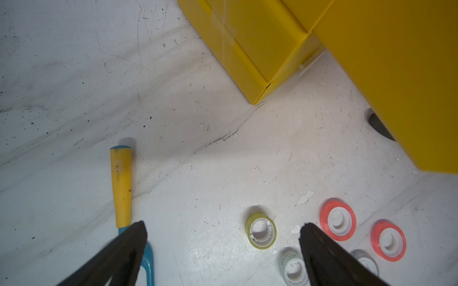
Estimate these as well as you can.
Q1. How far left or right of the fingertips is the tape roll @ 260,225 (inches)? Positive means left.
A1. -2.1

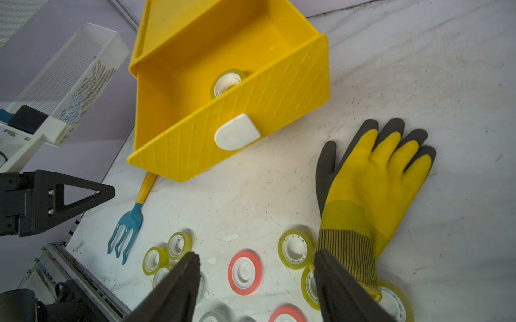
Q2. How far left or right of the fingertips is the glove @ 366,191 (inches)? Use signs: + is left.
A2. -5.6

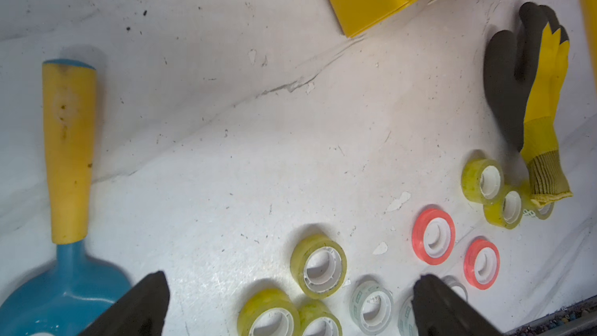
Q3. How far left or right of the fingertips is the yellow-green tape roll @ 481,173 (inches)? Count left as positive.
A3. -8.1

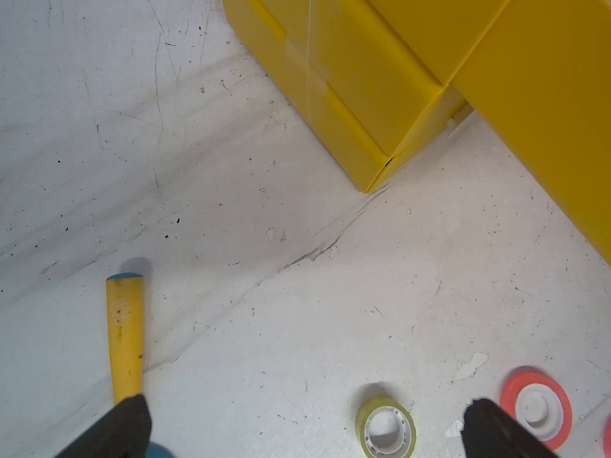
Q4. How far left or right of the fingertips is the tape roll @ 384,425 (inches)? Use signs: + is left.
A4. -2.3

